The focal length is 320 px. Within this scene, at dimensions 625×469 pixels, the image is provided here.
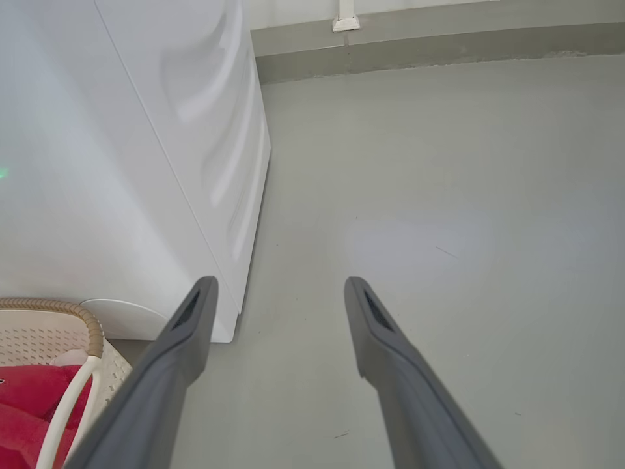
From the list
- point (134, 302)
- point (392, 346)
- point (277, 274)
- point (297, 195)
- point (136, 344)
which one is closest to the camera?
point (392, 346)

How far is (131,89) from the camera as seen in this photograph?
19.2cm

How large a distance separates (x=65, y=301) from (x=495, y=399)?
0.467 m

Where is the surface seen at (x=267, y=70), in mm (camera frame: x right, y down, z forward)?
(-126, -449, 906)

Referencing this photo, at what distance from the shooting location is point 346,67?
0.902 meters

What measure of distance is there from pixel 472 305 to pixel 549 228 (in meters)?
0.186

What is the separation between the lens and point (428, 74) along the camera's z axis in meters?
0.866

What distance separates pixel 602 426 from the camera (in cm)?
31.9

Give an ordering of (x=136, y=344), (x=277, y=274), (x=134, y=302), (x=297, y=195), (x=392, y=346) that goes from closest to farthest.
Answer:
(x=392, y=346)
(x=134, y=302)
(x=136, y=344)
(x=277, y=274)
(x=297, y=195)

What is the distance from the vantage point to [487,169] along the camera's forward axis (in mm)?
600

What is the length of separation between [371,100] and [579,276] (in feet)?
1.845

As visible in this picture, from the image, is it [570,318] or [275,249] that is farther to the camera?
[275,249]

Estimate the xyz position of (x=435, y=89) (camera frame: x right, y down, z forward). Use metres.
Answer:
(0.282, -0.336, 0.813)

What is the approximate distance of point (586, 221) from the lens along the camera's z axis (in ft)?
1.644

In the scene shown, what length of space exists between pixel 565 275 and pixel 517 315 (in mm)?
95

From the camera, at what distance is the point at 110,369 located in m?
0.269

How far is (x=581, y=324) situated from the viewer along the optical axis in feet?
1.294

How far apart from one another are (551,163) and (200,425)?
0.676 meters

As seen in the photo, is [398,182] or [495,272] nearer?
[495,272]

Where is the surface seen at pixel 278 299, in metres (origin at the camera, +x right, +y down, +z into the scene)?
(-0.049, 0.092, 0.445)

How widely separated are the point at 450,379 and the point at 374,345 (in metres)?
0.333

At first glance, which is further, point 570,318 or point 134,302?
point 570,318

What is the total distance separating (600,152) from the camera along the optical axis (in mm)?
602
